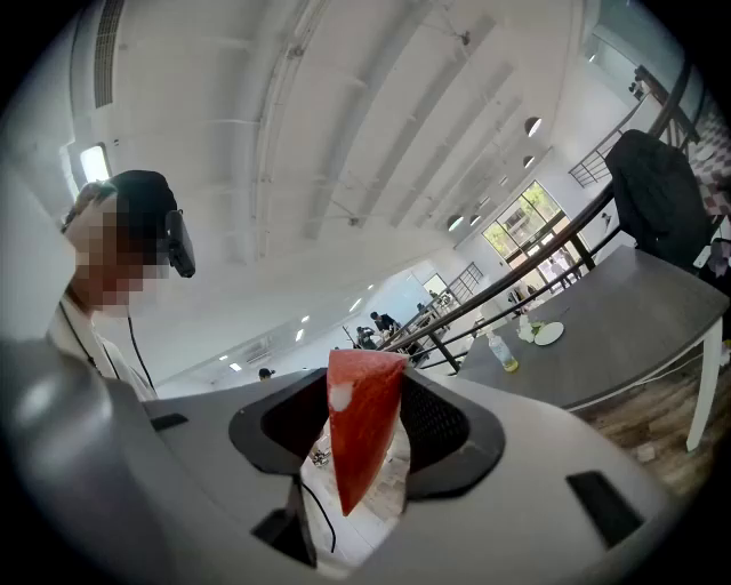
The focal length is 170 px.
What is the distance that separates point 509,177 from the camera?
172.91 inches

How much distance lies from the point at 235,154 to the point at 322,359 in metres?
6.62

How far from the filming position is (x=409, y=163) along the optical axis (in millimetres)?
3346

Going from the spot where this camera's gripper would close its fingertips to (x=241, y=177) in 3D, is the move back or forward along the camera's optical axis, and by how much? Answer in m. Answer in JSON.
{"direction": "forward", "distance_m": 1.520}

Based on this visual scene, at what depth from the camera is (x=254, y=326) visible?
7.759 feet

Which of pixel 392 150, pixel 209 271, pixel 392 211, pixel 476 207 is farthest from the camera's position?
pixel 476 207

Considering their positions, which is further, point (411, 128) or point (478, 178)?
point (478, 178)

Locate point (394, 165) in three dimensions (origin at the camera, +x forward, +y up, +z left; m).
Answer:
(3.112, 2.515, -0.592)

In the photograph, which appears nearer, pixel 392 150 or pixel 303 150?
pixel 303 150

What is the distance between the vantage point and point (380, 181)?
3.44m

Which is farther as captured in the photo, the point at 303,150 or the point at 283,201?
the point at 283,201

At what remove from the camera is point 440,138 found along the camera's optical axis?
3.05 m

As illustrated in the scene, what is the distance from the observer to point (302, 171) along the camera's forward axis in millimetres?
2197

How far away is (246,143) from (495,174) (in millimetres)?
7105

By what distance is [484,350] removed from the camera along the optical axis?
0.95m

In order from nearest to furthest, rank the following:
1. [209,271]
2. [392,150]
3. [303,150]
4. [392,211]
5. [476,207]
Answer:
[303,150]
[209,271]
[392,150]
[392,211]
[476,207]

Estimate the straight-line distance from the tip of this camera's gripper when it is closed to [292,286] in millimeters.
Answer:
3162

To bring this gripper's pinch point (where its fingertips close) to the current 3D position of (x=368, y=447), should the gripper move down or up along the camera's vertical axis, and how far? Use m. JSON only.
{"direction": "down", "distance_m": 0.033}

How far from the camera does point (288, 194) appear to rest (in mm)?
2326

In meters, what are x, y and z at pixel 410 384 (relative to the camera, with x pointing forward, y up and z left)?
(0.082, -0.051, -0.023)

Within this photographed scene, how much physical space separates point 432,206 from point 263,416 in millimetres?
6178

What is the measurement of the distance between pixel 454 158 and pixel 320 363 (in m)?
8.00

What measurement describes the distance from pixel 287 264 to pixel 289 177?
5.049 ft

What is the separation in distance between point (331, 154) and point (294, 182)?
71.6 centimetres

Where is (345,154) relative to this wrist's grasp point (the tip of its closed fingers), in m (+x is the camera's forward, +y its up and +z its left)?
(2.116, 2.042, 0.298)

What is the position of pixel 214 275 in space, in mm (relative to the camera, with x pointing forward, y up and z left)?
(2295, 186, 2472)

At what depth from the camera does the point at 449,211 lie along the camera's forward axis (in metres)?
5.94
